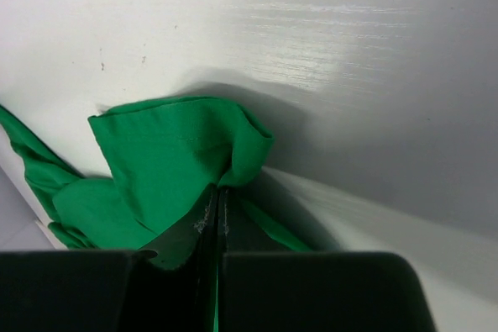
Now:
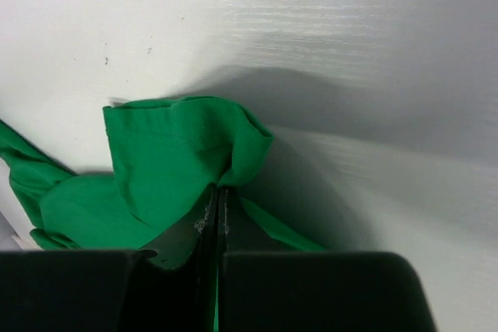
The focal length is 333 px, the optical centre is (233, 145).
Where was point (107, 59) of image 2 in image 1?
[103, 65]
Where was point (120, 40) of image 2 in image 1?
[114, 47]
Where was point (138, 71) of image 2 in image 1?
[135, 81]
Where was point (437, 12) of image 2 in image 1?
[487, 35]
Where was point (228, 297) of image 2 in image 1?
on the gripper
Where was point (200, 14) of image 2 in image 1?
[194, 23]
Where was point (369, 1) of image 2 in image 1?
[394, 17]
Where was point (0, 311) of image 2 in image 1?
on the gripper
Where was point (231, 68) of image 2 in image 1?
[229, 85]
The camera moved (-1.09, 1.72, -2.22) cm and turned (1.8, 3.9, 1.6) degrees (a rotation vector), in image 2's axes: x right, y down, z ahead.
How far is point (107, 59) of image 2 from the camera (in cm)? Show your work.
Same point in image 1: (103, 65)
Lens distortion: small
Without the rotation = (103, 65) rotated by (-1.8, -3.9, -1.6) degrees = (75, 78)
Shift in x = 75 - 107 = -32 px
Pixels from centre = 75 - 233 = -158 px
Depth = (focal length · move right - pixels from centre · move ahead) / shift = (333 · (-1.09) - (-158) · (-2.22)) / (-32) = (-362.97 - 350.76) / (-32) = -713.73 / (-32) = 22.3 cm
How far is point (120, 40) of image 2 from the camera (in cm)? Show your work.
Same point in image 1: (114, 47)
Lens distortion: small
Without the rotation = (114, 47) rotated by (-1.8, -3.9, -1.6) degrees = (86, 59)
Shift in x = 86 - 120 = -34 px
Pixels from centre = 86 - 233 = -147 px
Depth = (focal length · move right - pixels from centre · move ahead) / shift = (333 · (-1.09) - (-147) · (-2.22)) / (-34) = (-362.97 - 326.34) / (-34) = -689.31 / (-34) = 20.3 cm
